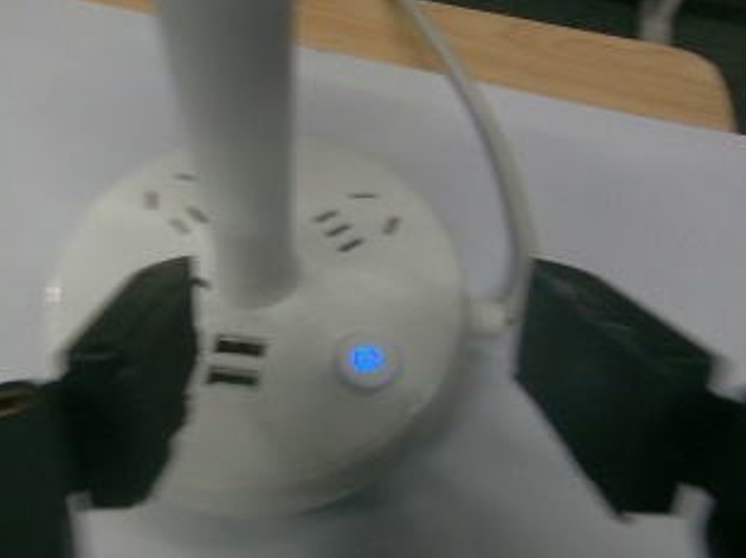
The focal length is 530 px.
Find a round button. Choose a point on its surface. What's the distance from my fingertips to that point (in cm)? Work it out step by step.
Where the fingertips would meet: at (347, 298), depth ≈ 11.2 cm
Round button: at (368, 363), depth ≈ 13.4 cm
Ahead = object depth - fingertip depth = 13.4 - 11.2 = 2.2 cm
Right of the fingertips ≈ 0.7 cm
Down from the fingertips ≈ 1.8 cm
Total distance = √(ahead² + right² + down²) = √(2.2² + 0.7² + 1.8²) = 2.9 cm
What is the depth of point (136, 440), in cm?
7.0
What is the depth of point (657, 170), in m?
0.221
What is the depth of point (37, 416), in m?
0.063
